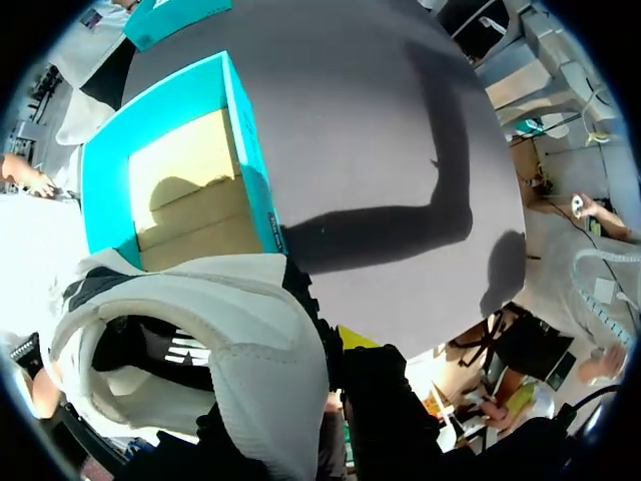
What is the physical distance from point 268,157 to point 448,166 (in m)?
0.35

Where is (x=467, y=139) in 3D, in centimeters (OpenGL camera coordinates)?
(33.7, 24.0, -34.9)

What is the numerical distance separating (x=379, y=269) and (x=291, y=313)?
12.02 inches

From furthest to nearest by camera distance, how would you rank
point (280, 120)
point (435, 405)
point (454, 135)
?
point (435, 405)
point (454, 135)
point (280, 120)

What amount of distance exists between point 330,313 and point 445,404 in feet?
4.40

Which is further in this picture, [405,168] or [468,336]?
[468,336]

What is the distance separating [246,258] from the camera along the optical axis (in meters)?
0.11

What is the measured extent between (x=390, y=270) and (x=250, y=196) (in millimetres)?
273

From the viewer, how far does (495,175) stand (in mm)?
365

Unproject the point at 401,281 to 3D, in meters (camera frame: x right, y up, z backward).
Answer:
(0.152, -0.066, -0.368)

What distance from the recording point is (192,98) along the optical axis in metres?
0.23

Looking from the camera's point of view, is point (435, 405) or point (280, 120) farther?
point (435, 405)

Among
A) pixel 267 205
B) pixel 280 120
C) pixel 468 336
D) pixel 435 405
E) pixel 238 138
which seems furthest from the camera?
pixel 468 336

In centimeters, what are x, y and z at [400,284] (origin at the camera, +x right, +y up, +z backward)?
(15.1, -7.1, -36.8)

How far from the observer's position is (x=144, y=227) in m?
0.30

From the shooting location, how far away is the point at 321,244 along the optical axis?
0.35 metres

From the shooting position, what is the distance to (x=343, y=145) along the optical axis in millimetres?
331

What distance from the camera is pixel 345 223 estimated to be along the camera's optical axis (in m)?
0.35

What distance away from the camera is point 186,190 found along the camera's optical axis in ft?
1.01

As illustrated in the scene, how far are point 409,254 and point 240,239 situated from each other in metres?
0.29

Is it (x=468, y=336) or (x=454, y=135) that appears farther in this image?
(x=468, y=336)

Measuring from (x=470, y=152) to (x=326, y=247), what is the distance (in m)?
0.39

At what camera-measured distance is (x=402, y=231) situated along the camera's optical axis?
0.36 m
